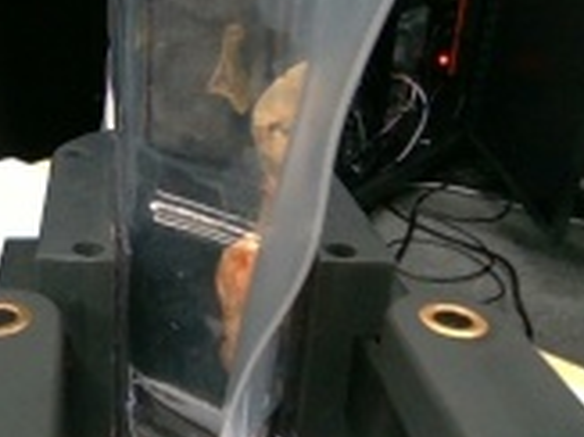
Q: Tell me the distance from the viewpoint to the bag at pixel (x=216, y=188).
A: 0.08m.
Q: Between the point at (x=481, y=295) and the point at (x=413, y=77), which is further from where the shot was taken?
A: The point at (x=413, y=77).
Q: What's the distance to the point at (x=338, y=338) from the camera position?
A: 0.09m.
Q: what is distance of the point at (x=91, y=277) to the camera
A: 0.08m.
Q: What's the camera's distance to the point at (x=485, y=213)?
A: 2.02m.
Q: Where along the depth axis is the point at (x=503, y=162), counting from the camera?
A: 1.90m.
